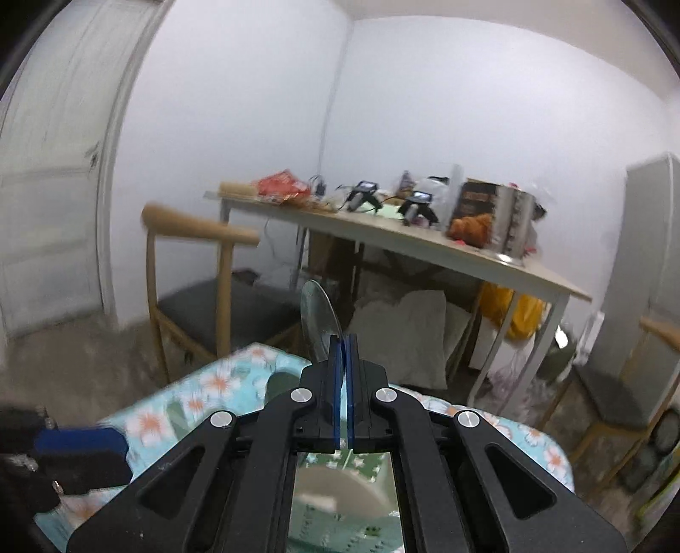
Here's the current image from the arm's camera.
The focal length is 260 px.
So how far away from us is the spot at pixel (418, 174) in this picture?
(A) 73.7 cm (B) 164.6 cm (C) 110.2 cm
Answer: (B) 164.6 cm
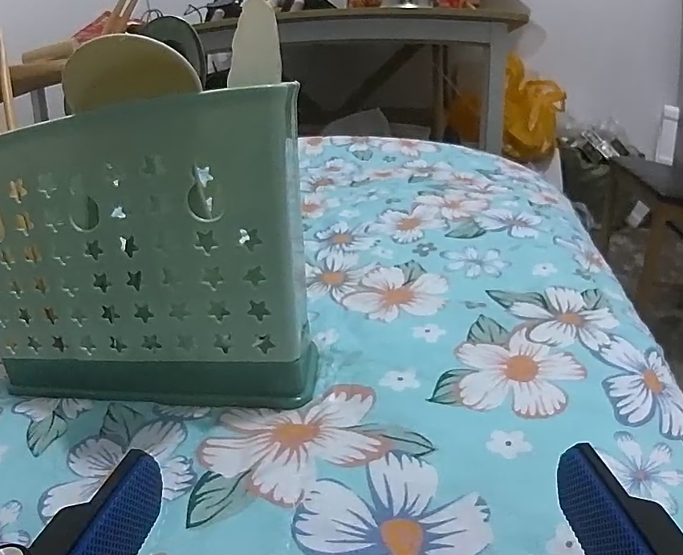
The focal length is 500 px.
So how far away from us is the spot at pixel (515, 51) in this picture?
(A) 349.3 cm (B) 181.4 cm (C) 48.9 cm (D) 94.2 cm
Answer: (B) 181.4 cm
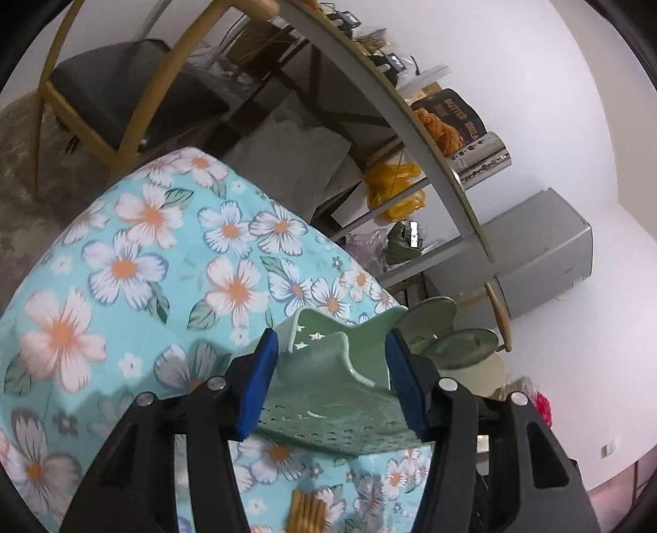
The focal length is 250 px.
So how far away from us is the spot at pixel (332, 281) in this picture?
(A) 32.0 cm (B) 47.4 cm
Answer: (A) 32.0 cm
